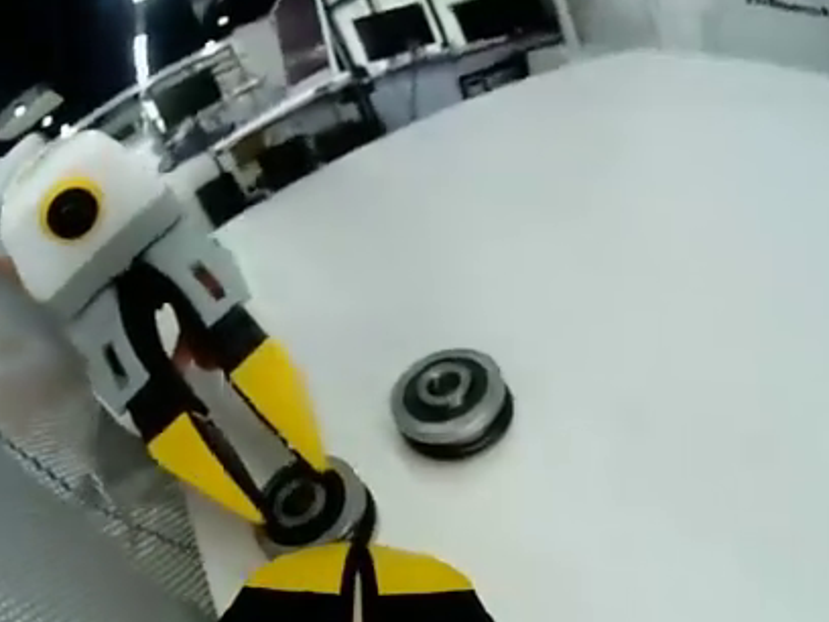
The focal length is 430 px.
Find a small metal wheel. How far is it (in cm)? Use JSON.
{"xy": [450, 403], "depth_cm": 14.1}
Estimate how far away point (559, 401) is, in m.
0.145
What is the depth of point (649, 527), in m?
0.095
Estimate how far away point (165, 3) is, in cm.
302.0
